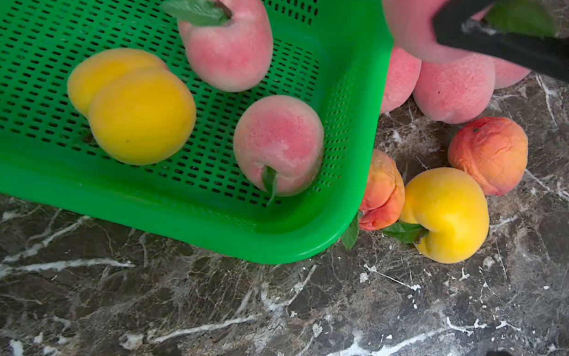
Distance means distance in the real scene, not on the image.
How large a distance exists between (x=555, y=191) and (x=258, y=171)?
1.199ft

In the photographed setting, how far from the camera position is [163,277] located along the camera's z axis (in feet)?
0.92

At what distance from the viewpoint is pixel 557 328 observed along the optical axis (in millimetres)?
296

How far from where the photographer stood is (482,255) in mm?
309

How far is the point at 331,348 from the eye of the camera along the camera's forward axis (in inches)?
10.85

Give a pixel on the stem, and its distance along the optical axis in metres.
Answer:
(224,9), 0.258 metres

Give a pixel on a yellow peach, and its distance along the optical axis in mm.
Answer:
[445, 221], 246 mm

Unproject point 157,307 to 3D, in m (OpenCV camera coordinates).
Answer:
(-0.102, 0.101, 0.275)

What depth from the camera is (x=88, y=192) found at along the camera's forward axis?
0.647 ft

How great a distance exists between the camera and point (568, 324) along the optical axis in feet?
0.97

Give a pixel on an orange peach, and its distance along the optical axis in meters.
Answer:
[490,154], 0.272 meters

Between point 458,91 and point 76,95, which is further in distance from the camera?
point 458,91

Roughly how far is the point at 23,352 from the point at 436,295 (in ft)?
1.15

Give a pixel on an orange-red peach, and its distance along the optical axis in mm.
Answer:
(382, 192), 249 mm

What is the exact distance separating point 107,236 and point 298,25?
0.26 m

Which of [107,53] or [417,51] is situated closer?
[417,51]

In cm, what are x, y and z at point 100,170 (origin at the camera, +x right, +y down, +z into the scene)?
(-15.2, -0.5, 29.3)

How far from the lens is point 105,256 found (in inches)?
11.11

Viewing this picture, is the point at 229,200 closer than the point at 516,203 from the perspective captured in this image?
Yes

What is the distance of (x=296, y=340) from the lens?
275 mm

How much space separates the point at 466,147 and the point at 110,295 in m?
0.34
